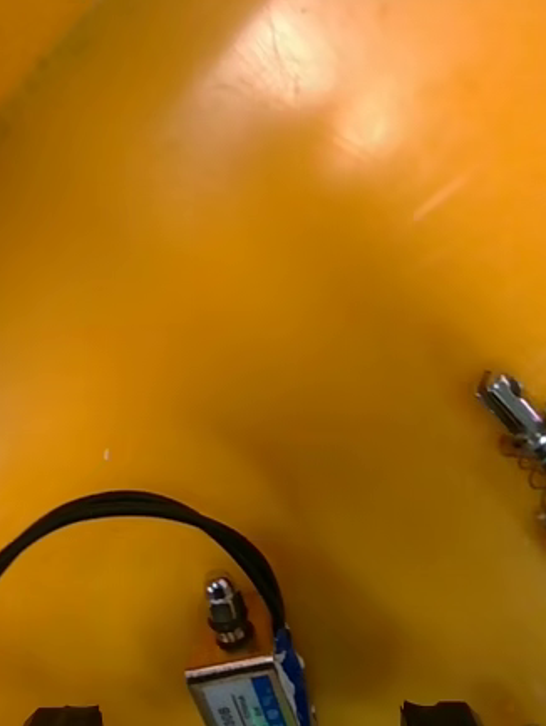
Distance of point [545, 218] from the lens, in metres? 0.088 m.
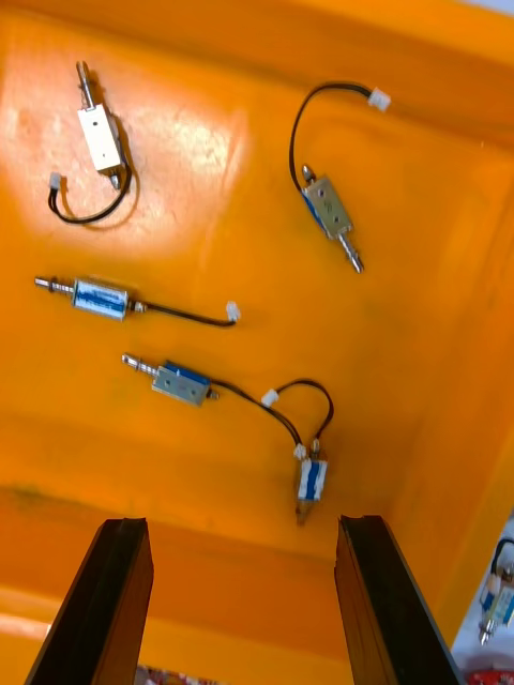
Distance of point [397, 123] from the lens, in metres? 0.216 m.
